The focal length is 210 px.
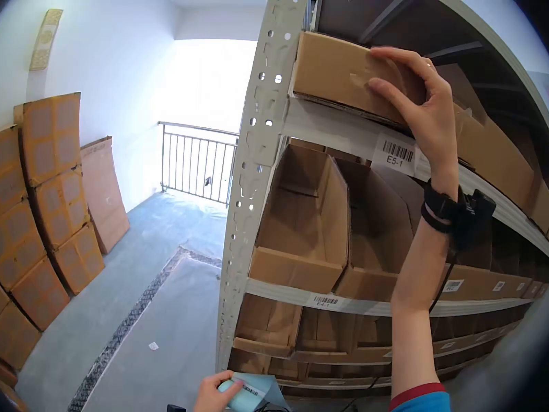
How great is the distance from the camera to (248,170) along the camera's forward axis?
280 mm

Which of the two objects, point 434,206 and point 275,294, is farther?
point 275,294

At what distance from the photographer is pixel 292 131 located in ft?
0.813

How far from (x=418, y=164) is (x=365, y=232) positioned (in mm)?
424

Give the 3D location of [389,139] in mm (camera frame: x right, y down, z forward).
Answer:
(150, -84, 235)

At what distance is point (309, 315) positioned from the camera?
63.1 centimetres

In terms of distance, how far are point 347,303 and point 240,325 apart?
370 millimetres

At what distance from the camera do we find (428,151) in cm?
16.9

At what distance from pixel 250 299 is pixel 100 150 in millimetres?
2087

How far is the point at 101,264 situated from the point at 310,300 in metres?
2.161

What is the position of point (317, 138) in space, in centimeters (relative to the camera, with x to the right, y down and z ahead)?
(5.4, -8.3, 24.9)

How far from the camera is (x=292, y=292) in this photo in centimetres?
37.4

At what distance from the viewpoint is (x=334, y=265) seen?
0.325 meters

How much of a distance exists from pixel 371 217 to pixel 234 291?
49.1cm

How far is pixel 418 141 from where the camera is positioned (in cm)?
17.2

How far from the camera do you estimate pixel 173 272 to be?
74.89 inches

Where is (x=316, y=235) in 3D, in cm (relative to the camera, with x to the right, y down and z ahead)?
(10.7, 7.6, 52.8)

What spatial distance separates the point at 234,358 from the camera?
746mm

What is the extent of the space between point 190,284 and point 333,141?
1899 millimetres
